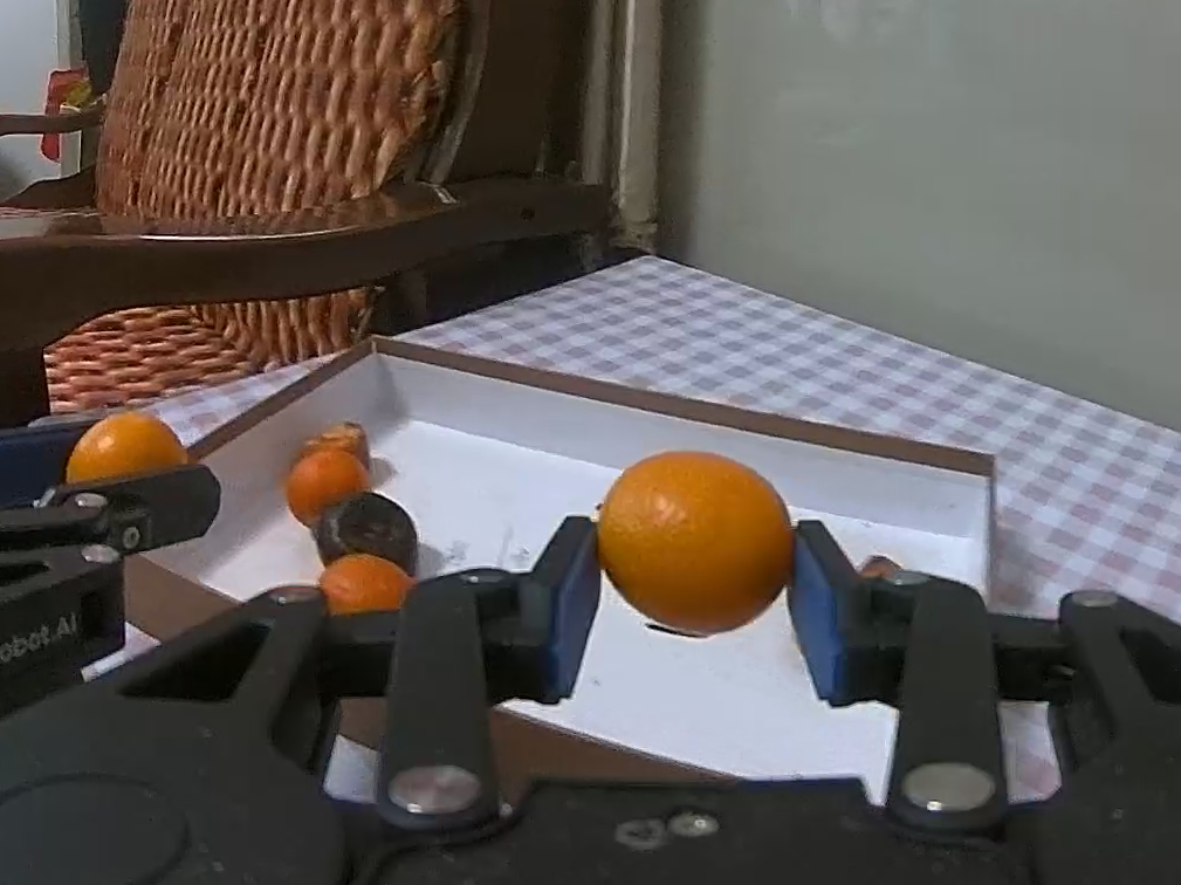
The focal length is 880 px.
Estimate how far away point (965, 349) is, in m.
0.644
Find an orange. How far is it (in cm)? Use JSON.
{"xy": [693, 529], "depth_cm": 13.3}
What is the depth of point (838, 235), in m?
0.705
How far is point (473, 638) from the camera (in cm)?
8.3
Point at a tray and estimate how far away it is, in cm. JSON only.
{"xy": [485, 450], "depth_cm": 44.0}
